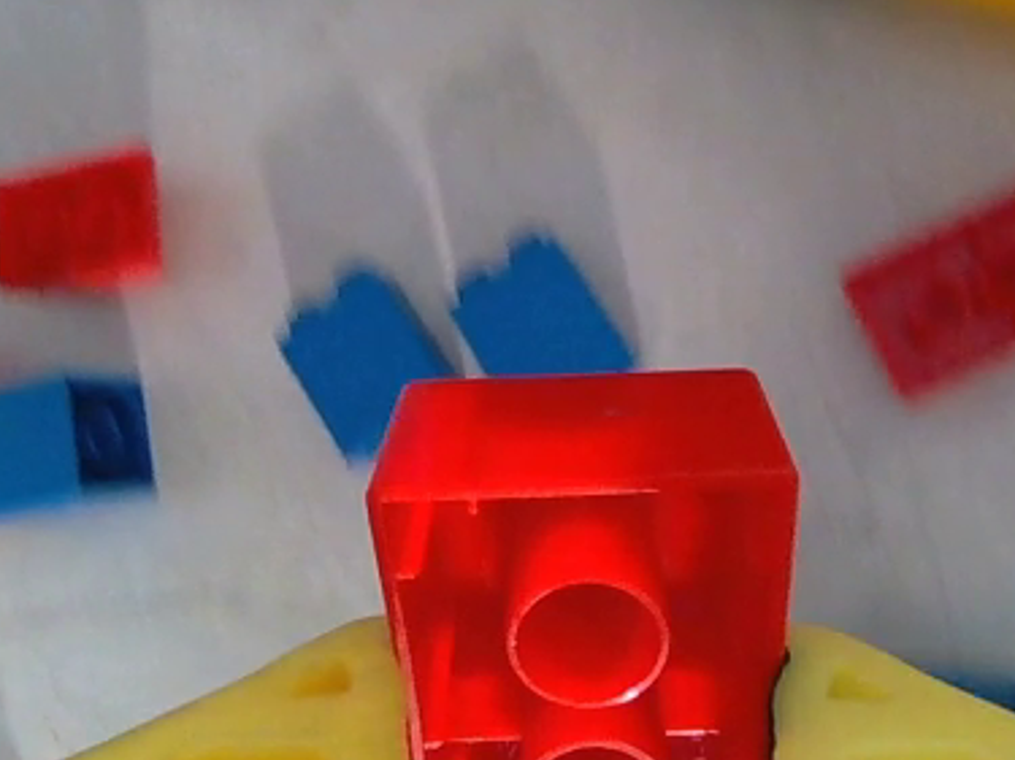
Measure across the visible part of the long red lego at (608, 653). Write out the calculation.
Physical span ≈ 2.9 cm
Opposite edges: (399, 653), (780, 653)
Apparent span = 780 − 399 = 381 px
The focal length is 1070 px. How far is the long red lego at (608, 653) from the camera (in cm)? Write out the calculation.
Depth = focal length × physical span / apparent span = 1070 × 2.9 / 381 = 8.1 cm
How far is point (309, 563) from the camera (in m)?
0.274
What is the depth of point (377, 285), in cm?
26.4
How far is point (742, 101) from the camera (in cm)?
26.5
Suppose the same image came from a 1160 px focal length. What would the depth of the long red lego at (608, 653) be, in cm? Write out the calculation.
Depth = focal length × physical span / apparent span = 1160 × 2.9 / 381 = 8.8 cm
